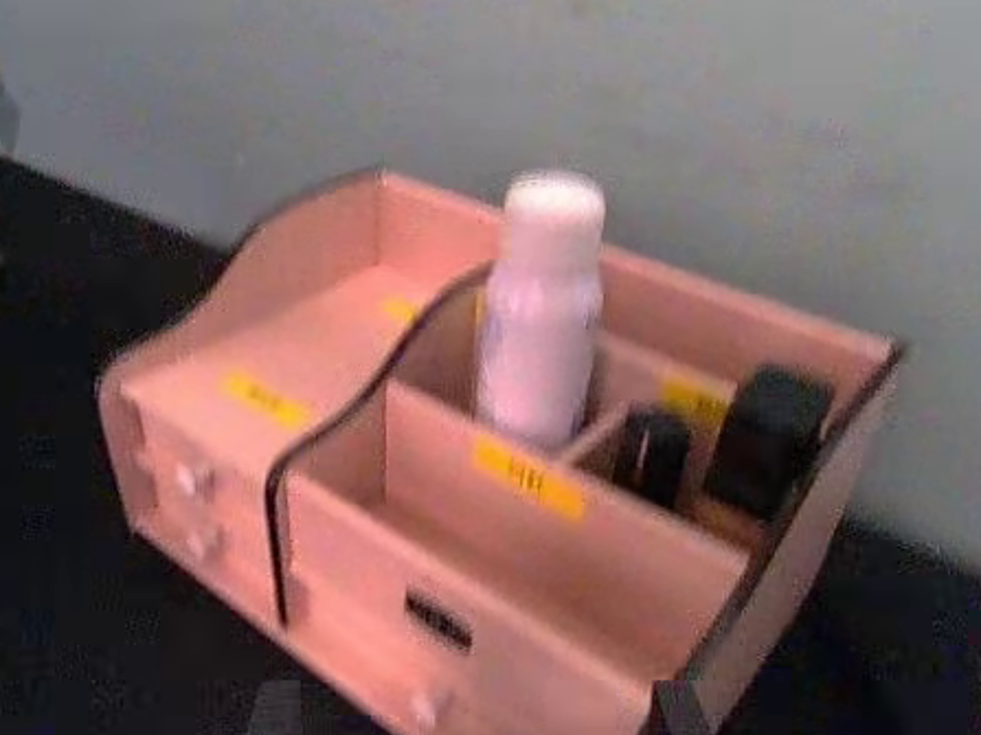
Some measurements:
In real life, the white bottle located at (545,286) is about 102 mm long.
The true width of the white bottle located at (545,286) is 41 mm.
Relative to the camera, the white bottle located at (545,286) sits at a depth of 305 mm.
